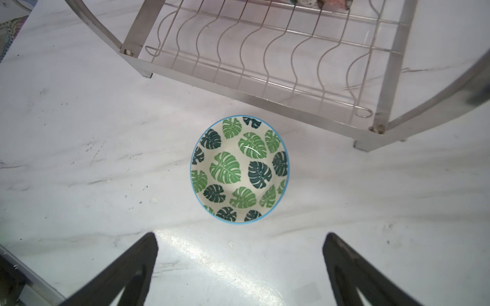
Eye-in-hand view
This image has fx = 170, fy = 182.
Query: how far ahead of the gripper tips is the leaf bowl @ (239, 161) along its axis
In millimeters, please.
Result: 156 millimeters
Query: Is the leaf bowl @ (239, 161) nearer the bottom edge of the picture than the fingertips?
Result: No
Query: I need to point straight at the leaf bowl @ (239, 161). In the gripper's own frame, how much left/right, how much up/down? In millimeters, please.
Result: Left 2 millimeters, down 43 millimeters
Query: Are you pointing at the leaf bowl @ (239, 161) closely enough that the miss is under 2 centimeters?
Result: No
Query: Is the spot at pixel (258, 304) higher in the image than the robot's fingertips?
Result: No
